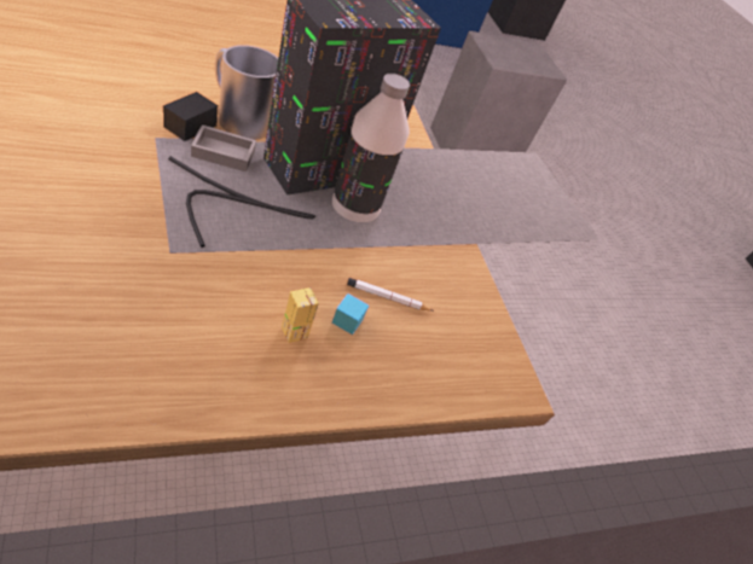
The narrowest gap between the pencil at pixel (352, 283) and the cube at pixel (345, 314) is 34 millimeters.
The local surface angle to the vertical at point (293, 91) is 0°.
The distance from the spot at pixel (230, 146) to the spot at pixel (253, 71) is 122 millimeters.
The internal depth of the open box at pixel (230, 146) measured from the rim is 14 millimeters.
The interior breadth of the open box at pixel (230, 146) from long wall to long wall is 42 millimeters.
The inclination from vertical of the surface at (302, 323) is 0°.
